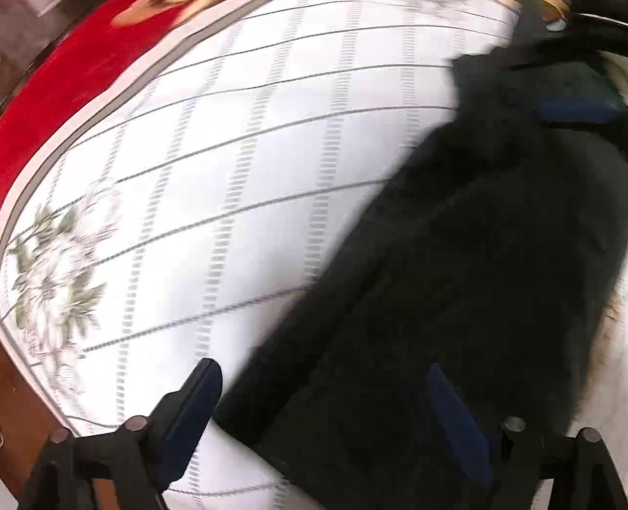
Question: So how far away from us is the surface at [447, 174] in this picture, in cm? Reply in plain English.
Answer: In this image, the depth of the surface at [447, 174] is roughly 17.9 centimeters.

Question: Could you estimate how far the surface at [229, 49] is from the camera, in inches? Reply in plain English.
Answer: The distance from the camera to the surface at [229, 49] is 8.6 inches.

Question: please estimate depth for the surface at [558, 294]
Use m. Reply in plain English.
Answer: Measured from the camera, the surface at [558, 294] is 0.139 meters away.

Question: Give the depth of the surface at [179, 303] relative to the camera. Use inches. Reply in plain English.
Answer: The surface at [179, 303] appears at a camera distance of 6.8 inches.

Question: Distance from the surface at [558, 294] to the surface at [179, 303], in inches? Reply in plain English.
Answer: Between the surface at [179, 303] and the surface at [558, 294], the distance is 9.5 inches.

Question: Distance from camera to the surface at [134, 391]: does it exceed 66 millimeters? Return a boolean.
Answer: True

